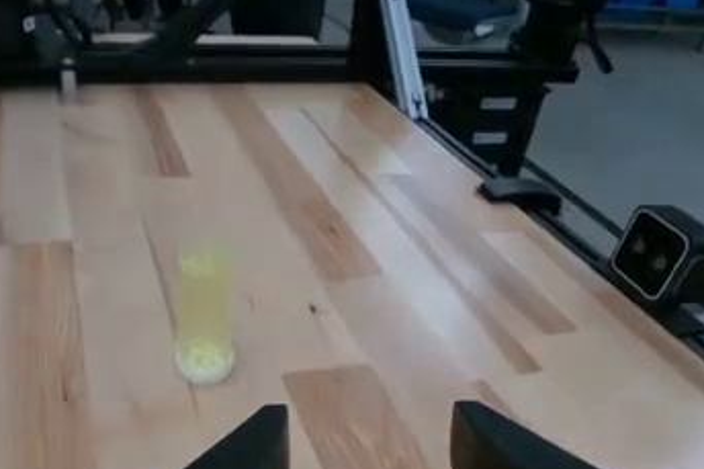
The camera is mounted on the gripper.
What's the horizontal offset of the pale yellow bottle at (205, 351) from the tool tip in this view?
Something like 6.1 centimetres to the left.
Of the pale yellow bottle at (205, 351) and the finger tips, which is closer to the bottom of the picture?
The finger tips are nearer the bottom of the picture than the pale yellow bottle at (205, 351).
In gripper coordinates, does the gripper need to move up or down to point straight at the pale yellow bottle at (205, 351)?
It's down in the gripper's frame.
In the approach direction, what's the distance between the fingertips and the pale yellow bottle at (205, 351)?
About 18.0 centimetres along the axis.
